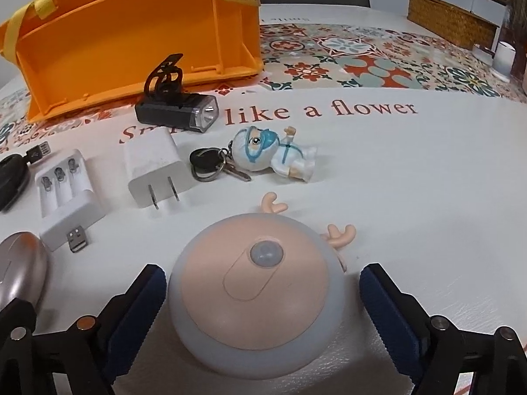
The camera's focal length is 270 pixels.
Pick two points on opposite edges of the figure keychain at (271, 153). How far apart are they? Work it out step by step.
True span ≈ 8.2 cm
Edge pixels: (191, 153), (316, 153)
Span in pixels = 316 - 191 = 125 px
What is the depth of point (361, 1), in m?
0.66
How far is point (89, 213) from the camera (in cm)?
14.2
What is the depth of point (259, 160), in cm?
15.6
